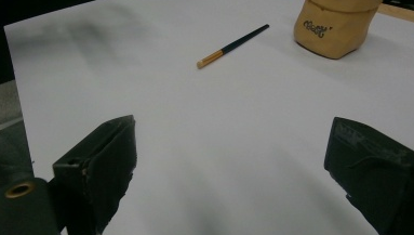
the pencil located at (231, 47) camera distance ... 0.323m
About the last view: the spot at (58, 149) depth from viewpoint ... 0.223m
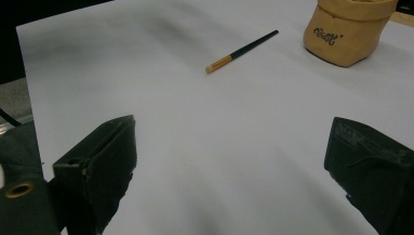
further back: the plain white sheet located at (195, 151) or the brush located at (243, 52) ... The brush
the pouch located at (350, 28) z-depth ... 0.255m
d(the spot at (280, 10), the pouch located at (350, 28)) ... 0.198m
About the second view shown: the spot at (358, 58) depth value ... 0.280m
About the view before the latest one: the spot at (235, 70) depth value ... 0.289m
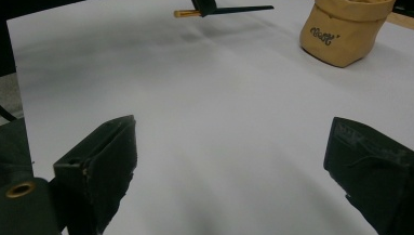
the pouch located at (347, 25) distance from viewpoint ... 0.253m
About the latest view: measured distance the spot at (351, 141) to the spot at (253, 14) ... 0.382m
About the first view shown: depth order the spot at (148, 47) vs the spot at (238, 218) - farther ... The spot at (148, 47)
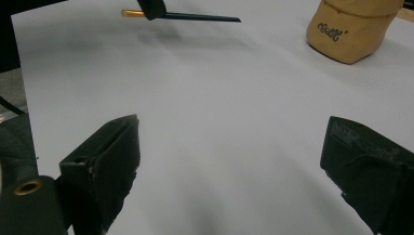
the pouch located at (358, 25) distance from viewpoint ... 0.248m
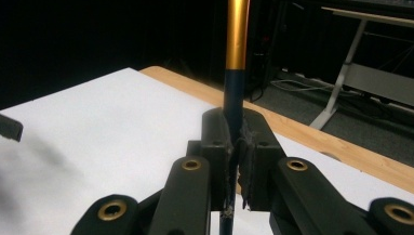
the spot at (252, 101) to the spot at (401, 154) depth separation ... 0.414m
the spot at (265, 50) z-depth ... 1.673m
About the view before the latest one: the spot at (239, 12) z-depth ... 0.401m
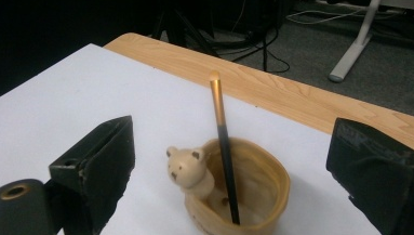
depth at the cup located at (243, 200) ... 0.226m
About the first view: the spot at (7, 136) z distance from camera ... 0.283m
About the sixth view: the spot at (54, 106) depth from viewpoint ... 0.373m
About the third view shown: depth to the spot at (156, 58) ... 0.326m
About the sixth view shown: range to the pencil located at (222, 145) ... 0.185m
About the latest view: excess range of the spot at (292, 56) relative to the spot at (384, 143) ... 1.389m
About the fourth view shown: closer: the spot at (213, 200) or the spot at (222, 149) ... The spot at (213, 200)
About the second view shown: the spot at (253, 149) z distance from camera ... 0.211m
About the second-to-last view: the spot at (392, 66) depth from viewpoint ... 1.592m
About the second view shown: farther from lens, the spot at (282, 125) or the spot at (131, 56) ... The spot at (131, 56)
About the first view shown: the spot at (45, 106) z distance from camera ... 0.272m
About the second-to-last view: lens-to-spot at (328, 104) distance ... 1.663m
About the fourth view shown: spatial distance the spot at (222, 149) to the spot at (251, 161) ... 0.026m
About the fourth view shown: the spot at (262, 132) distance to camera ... 0.216m
